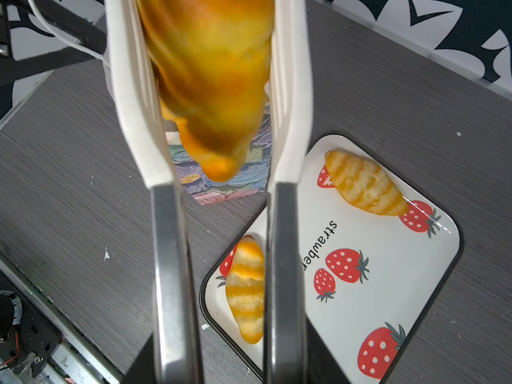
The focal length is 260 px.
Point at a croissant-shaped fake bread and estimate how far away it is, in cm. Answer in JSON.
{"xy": [361, 181], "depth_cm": 39.0}
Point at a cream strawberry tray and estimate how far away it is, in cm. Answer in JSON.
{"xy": [377, 263], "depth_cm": 40.0}
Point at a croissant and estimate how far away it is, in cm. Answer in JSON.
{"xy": [245, 279], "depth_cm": 37.0}
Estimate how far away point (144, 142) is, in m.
0.07
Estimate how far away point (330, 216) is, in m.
0.42
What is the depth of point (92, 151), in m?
0.48
